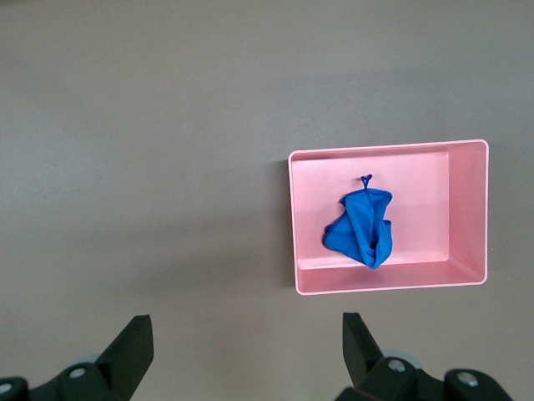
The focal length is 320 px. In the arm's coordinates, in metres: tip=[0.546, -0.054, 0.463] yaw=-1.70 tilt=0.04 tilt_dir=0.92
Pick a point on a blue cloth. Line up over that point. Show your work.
Blue cloth: at (363, 228)
Spot straight below the gripper: (269, 209)
Gap right in the image: about 0.167 m
Gap up in the image: about -0.029 m
Image right, in the arm's axes = (cos(yaw), sin(yaw)) = (cos(-1.70), sin(-1.70)) = (-0.129, -0.992)
Image up, in the arm's axes = (-sin(yaw), cos(yaw)) = (0.992, -0.129)
Move = gap right * image right + gap up * image up = 0.167 * (-0.129, -0.992) + (-0.029) * (0.992, -0.129) = (-0.050, -0.162) m
New position = tip + move = (0.546, -0.054) + (-0.050, -0.162) = (0.496, -0.216) m
Length of the move = sqrt((-0.050)^2 + (-0.162)^2) = 0.170 m
Lined up before moving (within 0.02 m)? 0.170 >= 0.02, so no
